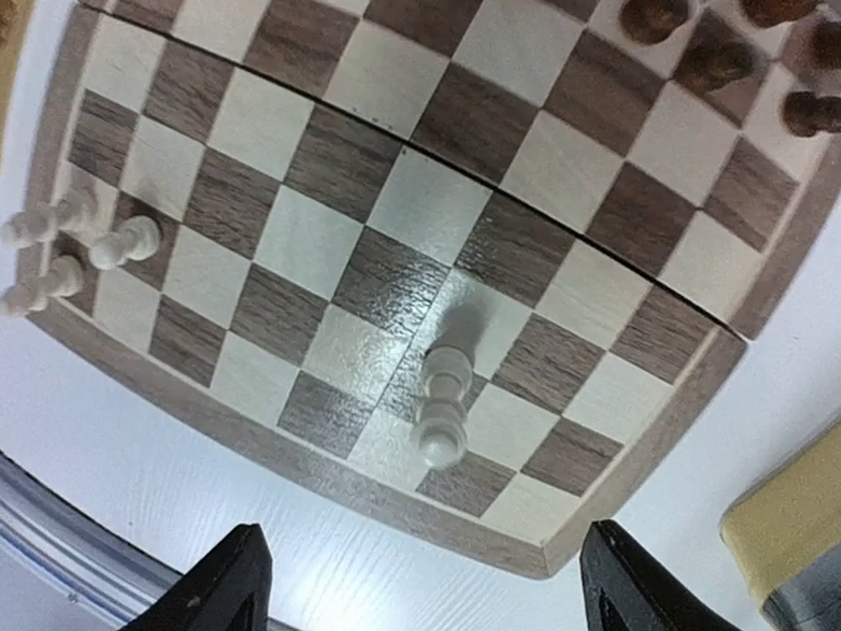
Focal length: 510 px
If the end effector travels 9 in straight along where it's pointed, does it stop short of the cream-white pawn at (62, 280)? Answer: no
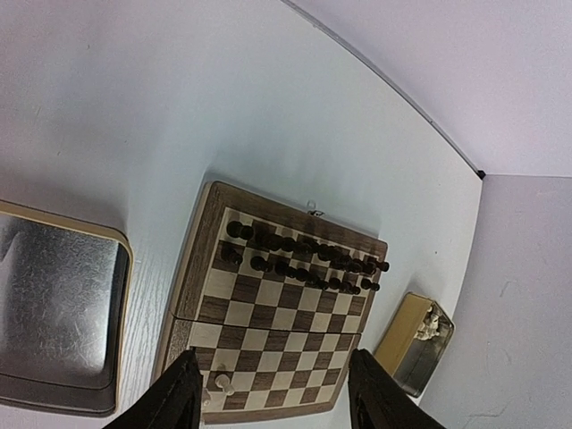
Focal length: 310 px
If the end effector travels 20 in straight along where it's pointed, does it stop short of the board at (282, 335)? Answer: no
